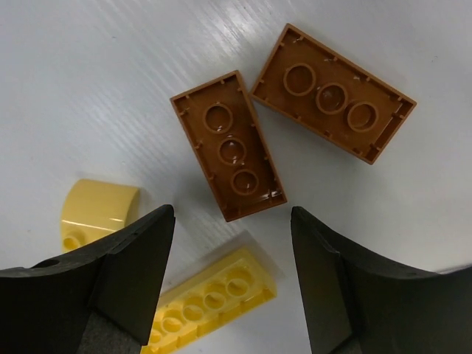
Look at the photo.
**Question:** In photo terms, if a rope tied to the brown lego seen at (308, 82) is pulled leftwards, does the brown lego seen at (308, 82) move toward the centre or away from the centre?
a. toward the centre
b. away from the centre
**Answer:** a

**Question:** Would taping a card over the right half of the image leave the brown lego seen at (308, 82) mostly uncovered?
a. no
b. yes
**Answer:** a

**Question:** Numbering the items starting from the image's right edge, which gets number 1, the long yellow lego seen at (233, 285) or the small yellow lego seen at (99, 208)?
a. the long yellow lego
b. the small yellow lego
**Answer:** a

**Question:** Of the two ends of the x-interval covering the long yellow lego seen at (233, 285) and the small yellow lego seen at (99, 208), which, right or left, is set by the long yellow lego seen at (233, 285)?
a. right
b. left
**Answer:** a

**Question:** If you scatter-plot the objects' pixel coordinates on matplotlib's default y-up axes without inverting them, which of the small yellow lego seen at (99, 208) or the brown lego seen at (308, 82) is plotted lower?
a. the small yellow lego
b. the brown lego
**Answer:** b

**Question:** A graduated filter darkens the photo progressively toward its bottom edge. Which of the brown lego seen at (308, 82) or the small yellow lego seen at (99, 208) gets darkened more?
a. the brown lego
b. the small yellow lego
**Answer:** b

